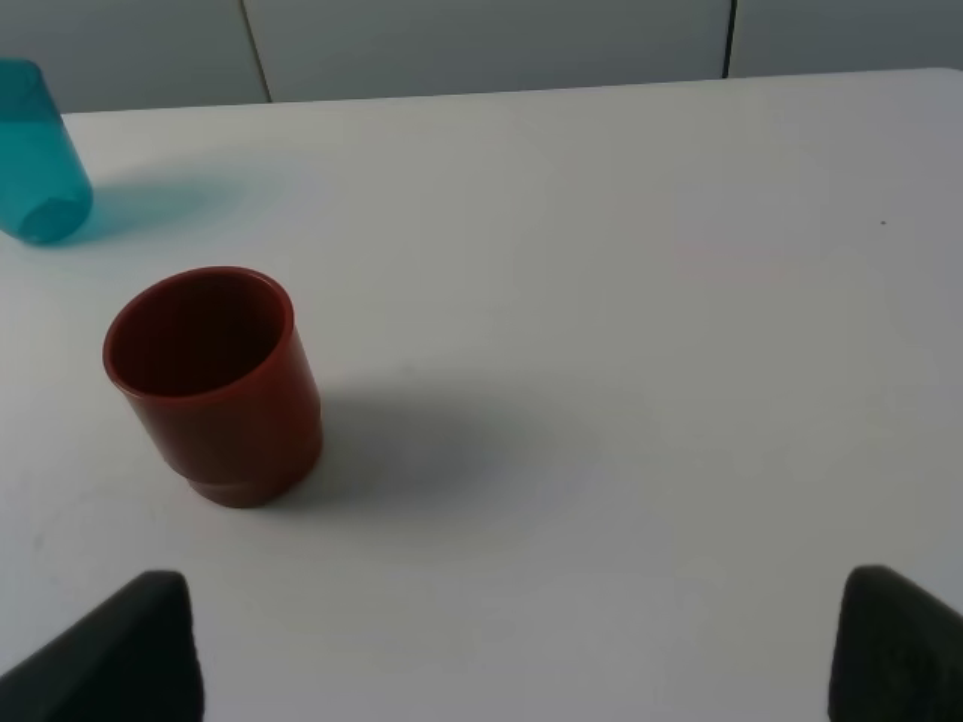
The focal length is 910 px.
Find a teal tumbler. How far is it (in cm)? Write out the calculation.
Location: (38, 151)
Opposite edges: (46, 87), (46, 244)
Size in the image = 244 - 87 = 157 px
True size ~ 8.6 cm
Depth = focal length * true size / size in the image = 910 * 8.6 / 157 = 49.8 cm
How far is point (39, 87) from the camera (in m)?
0.478
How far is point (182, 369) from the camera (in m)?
0.369
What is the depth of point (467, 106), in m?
0.583
